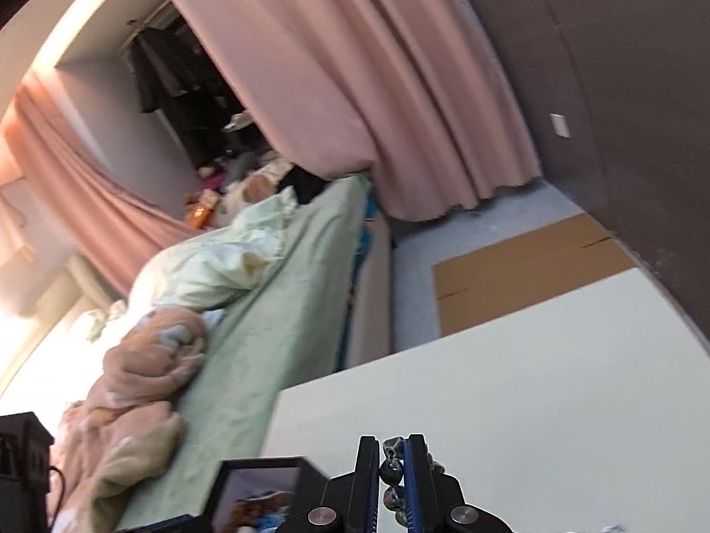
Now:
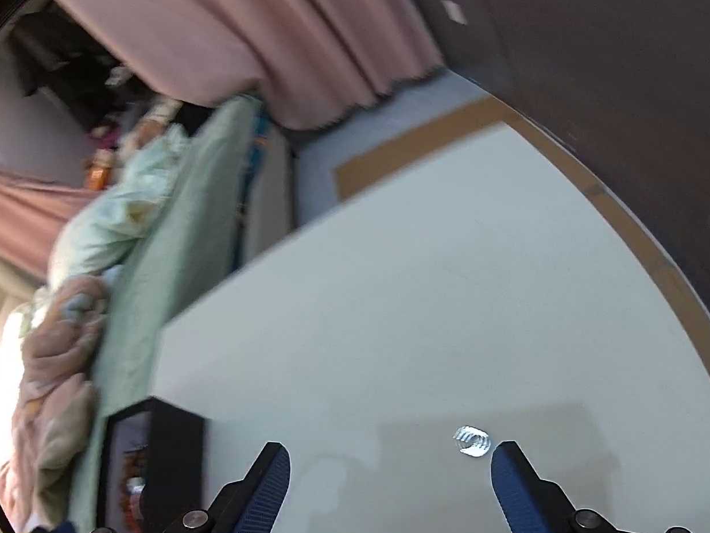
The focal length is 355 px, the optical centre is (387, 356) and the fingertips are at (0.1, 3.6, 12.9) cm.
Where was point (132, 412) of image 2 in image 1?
[260, 464]
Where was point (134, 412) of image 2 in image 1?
[263, 465]
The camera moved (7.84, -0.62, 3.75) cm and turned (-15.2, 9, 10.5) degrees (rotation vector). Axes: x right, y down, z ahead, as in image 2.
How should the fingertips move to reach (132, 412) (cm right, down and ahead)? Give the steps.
Match in image 1: (260, 464)
Lens distortion: too large to triangulate
Estimated depth ≈ 24.1 cm
Right of the camera ≈ -21.7 cm
Down from the camera ≈ 4.7 cm
Offset = (right, down, depth) - fingertips = (-21.7, 4.7, 24.1) - (0.1, 3.6, 12.9) = (-21.8, 1.1, 11.2) cm
Between the fingers? no
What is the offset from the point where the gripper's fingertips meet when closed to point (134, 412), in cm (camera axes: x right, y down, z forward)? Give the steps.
Match in image 1: (263, 465)
Lens distortion: too large to triangulate
Estimated depth ≈ 24.1 cm
Right of the camera ≈ -21.4 cm
Down from the camera ≈ 4.7 cm
Offset = (right, down, depth) - fingertips = (-21.4, 4.7, 24.1) - (0.1, 3.6, 12.9) = (-21.5, 1.1, 11.2) cm
Between the fingers? no
